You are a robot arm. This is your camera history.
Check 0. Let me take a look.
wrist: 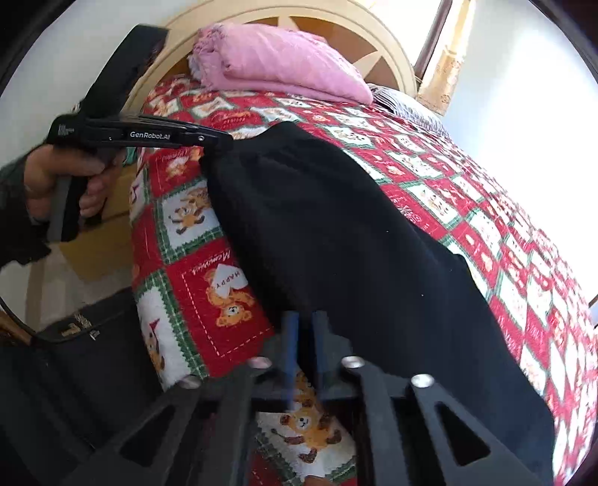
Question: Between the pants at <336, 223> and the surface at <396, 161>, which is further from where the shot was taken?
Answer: surface at <396, 161>

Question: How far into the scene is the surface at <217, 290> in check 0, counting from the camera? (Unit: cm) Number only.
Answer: 15.1

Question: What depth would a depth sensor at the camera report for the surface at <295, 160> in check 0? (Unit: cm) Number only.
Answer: 20.9

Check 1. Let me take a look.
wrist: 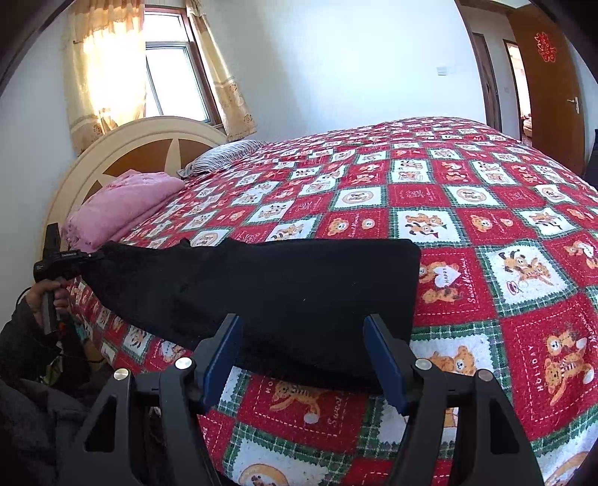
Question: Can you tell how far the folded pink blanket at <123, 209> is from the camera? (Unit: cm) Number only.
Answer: 68.2

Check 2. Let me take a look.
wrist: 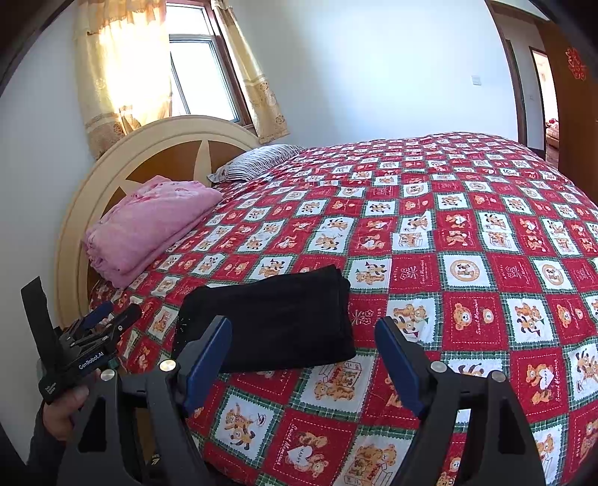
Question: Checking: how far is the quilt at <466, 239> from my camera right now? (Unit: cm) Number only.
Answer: 35.8

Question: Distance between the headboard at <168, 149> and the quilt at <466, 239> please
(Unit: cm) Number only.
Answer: 139.6

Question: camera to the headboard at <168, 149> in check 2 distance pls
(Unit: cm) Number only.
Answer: 103.9

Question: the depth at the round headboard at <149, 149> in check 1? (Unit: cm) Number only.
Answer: 110.6

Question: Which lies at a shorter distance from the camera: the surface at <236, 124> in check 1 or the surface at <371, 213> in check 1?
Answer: surface at <371, 213> in check 1

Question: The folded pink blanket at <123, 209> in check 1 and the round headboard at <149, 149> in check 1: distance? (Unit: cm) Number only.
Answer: 70.8

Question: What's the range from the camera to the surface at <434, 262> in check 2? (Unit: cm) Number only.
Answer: 34.5

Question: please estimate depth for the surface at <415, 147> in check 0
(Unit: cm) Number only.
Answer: 49.2

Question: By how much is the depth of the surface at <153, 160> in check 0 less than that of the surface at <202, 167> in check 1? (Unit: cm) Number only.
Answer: 98.7

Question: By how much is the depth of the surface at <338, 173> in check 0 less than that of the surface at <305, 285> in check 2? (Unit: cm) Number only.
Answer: 13.4

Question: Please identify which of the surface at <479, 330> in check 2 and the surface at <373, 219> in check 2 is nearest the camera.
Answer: surface at <479, 330> in check 2

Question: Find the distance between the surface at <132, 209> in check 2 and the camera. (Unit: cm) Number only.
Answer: 65.6

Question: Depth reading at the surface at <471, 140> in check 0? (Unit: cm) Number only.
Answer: 154.2

